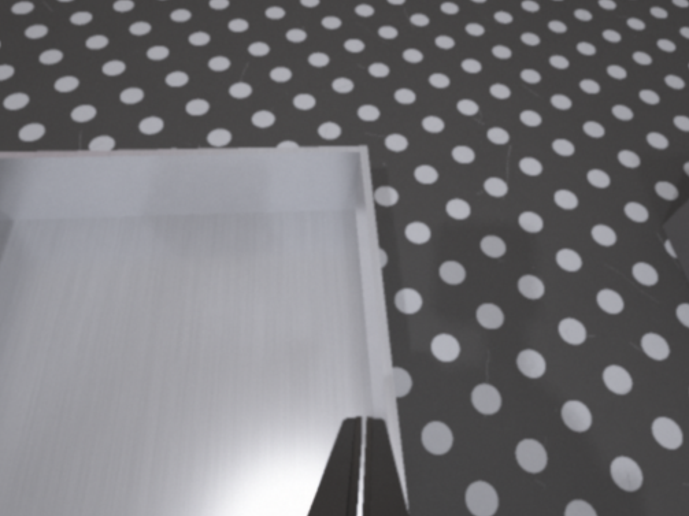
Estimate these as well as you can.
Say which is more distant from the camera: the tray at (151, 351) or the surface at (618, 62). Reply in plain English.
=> Depth comparison of the tray at (151, 351) and the surface at (618, 62): the farther is the surface at (618, 62).
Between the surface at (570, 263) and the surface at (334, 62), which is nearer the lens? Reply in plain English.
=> From the camera's viewpoint, the closer of the surface at (334, 62) and the surface at (570, 263) is the surface at (570, 263).
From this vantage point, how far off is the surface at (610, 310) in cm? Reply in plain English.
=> The distance between the lens and the surface at (610, 310) is 20 cm.
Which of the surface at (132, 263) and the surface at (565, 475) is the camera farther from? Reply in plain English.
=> Ranking the surface at (132, 263) and the surface at (565, 475) by depth, the farther comes out as the surface at (132, 263).
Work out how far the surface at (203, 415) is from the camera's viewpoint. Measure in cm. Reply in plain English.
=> The z-distance from the camera to the surface at (203, 415) is 17 cm.
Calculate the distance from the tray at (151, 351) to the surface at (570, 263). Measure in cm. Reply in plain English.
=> The direct distance between the tray at (151, 351) and the surface at (570, 263) works out to 16 cm.
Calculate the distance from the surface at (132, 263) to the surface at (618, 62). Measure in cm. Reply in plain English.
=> The direct distance between the surface at (132, 263) and the surface at (618, 62) works out to 27 cm.
